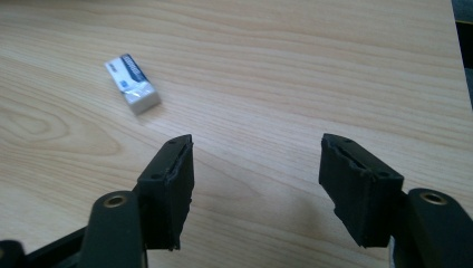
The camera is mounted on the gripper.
- The small eraser — how wide is it in reality?
- Width-wise, the small eraser comes in at 1.7 cm.
- How far off is the small eraser from whoever took this picture?
- The small eraser is at a depth of 14.3 cm.
